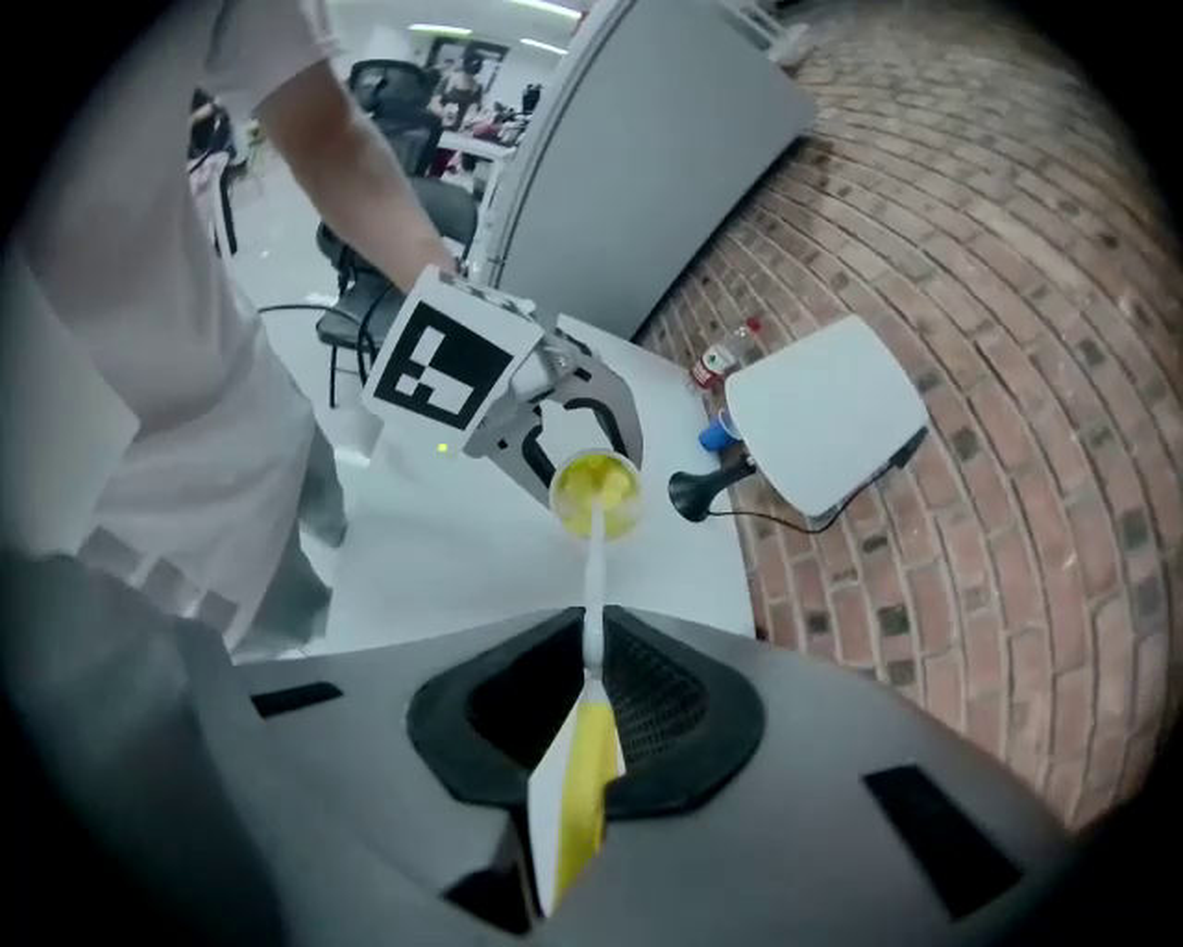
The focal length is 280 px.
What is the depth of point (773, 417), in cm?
25.8
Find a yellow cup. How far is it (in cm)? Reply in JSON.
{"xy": [605, 478], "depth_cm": 21.9}
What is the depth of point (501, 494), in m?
0.34
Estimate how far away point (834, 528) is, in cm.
35.1
